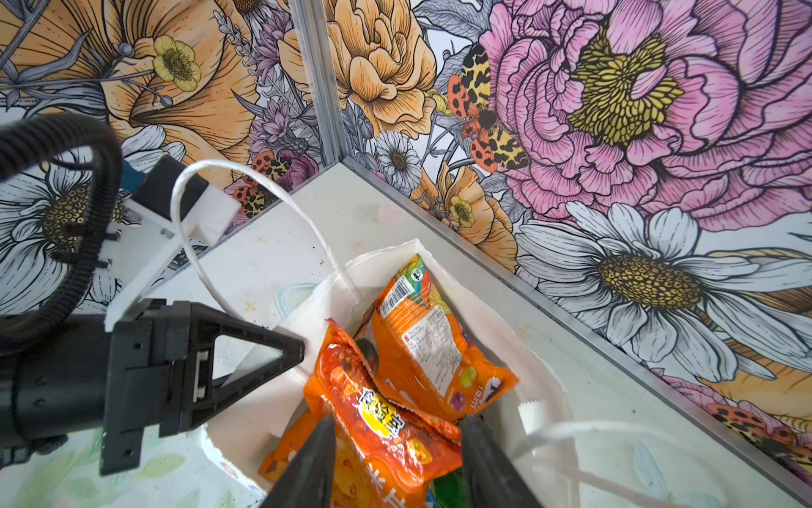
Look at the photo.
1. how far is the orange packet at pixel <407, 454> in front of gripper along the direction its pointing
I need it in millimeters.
Around 56 mm.
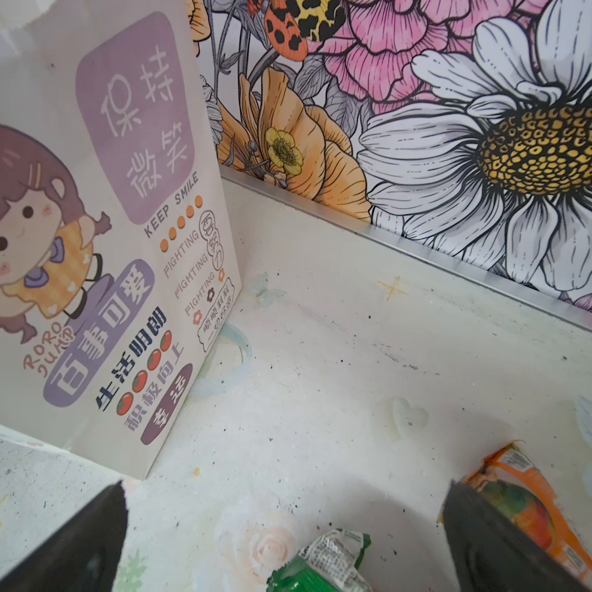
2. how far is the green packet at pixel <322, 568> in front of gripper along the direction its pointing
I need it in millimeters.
Around 54 mm.
